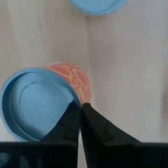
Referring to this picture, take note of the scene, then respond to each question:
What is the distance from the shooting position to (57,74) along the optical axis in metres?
0.10

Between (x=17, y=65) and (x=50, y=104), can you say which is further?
(x=17, y=65)

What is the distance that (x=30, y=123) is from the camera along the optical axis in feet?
0.39

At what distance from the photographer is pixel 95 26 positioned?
0.19m

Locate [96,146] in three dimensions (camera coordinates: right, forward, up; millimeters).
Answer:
(5, 69, -28)

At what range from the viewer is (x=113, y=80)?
0.704 ft

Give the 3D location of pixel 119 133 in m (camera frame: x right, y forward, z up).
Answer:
(0.014, 0.065, -0.021)

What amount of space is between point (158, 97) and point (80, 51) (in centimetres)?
12.6

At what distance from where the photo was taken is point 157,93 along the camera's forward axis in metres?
0.22

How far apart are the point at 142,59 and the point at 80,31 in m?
0.09

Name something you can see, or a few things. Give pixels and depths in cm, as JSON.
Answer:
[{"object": "orange can", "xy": [43, 99], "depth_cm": 11.4}]

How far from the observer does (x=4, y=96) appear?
109 mm

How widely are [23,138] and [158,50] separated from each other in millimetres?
186

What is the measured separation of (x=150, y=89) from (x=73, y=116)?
0.560 ft

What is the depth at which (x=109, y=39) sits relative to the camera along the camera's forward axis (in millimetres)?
196

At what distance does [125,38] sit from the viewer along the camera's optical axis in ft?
0.64

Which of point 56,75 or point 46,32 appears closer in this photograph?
point 56,75

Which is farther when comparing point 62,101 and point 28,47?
point 28,47
